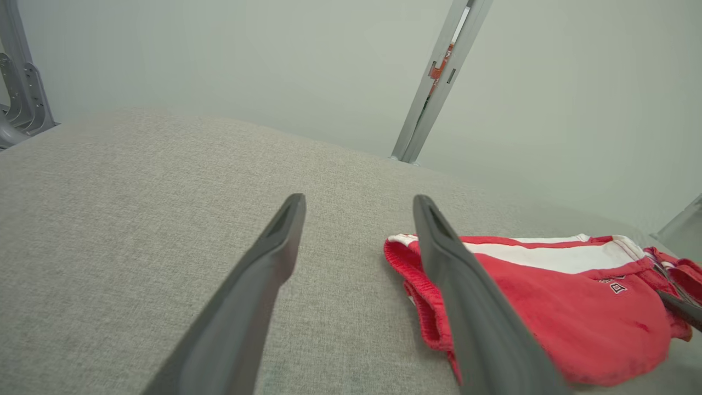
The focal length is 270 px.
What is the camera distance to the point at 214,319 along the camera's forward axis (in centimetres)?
5.8

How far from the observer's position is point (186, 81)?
660 millimetres

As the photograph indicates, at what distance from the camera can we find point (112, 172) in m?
0.25

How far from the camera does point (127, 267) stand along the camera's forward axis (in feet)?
0.59

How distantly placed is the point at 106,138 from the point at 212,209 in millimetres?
176

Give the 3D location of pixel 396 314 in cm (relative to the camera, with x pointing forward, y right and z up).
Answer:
(20.6, 3.5, -9.8)

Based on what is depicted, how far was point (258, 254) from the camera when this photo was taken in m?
0.08

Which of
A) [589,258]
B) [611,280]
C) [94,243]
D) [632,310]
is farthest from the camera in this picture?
[589,258]

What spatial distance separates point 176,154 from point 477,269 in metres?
0.32

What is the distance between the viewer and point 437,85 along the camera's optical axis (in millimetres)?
658

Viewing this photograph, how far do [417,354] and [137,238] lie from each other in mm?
225

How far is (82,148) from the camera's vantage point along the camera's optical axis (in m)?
0.27

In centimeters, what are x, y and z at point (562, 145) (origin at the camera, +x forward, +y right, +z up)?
(73.2, 58.7, 11.9)

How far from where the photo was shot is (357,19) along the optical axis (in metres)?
0.58

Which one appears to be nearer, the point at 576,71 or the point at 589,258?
the point at 589,258

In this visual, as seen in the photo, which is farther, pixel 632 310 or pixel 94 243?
pixel 632 310

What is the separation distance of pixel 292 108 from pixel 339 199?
47.3cm

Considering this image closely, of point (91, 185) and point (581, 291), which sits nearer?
point (91, 185)

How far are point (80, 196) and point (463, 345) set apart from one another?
0.30 metres

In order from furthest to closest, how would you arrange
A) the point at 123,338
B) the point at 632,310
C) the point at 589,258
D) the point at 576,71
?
the point at 576,71, the point at 589,258, the point at 632,310, the point at 123,338

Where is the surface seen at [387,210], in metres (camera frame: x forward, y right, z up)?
(0.306, 0.041, -0.026)

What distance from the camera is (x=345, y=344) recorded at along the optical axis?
0.589 feet

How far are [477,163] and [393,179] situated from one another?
50.2cm
